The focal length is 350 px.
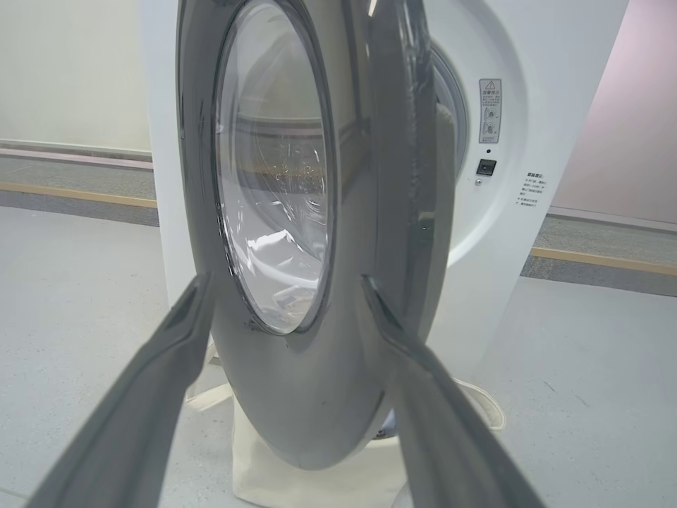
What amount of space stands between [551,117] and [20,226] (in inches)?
61.30

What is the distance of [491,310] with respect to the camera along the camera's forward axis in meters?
0.610

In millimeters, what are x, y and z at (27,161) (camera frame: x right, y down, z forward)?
(-1355, -403, 1323)

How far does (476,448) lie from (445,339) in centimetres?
61.4

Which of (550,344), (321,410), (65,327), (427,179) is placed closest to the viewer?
(427,179)

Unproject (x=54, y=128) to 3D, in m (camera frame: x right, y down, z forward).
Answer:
(-1.231, -0.546, 1.331)

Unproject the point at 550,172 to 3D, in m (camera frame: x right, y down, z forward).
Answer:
(0.287, -0.111, 0.499)

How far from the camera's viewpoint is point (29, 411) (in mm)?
545

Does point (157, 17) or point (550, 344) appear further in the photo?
point (550, 344)

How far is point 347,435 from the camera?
19.1 centimetres

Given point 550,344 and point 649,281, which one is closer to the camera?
point 550,344

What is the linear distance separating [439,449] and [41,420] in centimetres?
75.8

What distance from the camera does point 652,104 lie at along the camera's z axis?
1.365m

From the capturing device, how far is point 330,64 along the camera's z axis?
0.132m

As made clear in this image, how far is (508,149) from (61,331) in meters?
0.950

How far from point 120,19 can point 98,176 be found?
0.606m

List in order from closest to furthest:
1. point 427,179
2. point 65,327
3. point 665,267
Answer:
point 427,179, point 65,327, point 665,267

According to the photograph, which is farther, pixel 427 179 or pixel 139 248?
pixel 139 248

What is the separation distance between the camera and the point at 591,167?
1484mm

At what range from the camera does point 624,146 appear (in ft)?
4.729

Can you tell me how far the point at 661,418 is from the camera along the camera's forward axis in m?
0.801

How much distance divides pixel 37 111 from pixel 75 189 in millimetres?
476

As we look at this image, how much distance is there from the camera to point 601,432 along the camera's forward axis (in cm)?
74.5
